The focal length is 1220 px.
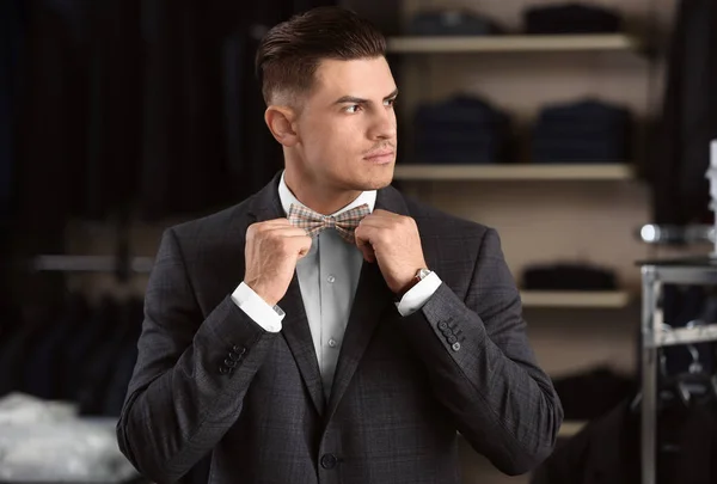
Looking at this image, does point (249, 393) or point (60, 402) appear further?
point (60, 402)

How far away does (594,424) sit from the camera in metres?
2.44

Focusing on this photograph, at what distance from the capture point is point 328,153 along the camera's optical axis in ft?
5.23

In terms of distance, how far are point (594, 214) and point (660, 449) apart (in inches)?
74.2

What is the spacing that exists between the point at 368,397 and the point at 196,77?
2.54 meters

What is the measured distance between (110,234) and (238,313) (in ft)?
10.3

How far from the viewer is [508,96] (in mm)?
4258

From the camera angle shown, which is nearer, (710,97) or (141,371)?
(141,371)

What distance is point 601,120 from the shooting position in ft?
12.8

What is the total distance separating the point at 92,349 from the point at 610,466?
2.10 meters

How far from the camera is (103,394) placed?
3822 millimetres

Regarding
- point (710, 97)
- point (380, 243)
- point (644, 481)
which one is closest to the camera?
point (380, 243)

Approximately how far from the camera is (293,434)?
5.24ft

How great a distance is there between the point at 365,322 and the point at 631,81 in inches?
110

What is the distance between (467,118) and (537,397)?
97.1 inches

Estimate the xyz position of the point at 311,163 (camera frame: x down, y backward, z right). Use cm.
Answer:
(-10, -163, -6)

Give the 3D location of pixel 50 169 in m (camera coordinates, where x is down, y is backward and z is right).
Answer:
(-0.24, -4.07, -1.02)

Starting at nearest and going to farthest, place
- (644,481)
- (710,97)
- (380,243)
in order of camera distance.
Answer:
1. (380,243)
2. (644,481)
3. (710,97)

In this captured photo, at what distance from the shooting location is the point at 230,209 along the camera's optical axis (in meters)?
1.78

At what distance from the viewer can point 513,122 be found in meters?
4.25

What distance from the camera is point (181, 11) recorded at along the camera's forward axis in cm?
400

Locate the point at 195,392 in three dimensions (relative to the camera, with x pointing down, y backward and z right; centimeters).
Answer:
(19, -154, -21)

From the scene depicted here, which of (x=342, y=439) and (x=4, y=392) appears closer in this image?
(x=342, y=439)
